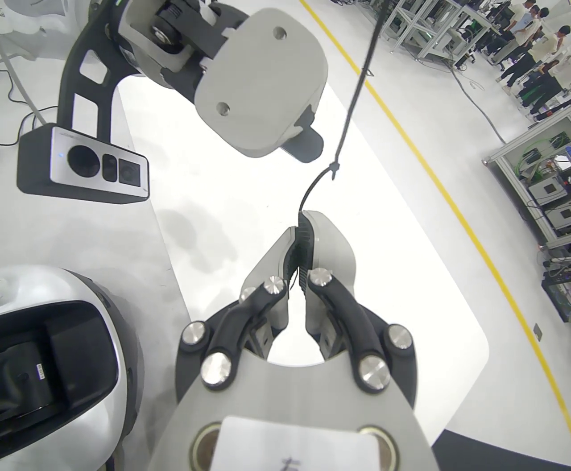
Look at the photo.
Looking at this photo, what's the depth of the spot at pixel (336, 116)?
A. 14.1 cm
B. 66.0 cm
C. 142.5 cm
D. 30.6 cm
B

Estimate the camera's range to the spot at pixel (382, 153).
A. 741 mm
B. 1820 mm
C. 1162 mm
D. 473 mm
B

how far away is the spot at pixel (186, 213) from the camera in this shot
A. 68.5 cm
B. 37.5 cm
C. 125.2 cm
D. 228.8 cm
B

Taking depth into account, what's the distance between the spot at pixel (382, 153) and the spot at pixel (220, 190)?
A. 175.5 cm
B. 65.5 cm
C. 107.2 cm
A

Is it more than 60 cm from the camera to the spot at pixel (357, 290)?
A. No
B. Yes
A

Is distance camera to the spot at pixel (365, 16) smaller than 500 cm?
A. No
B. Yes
B

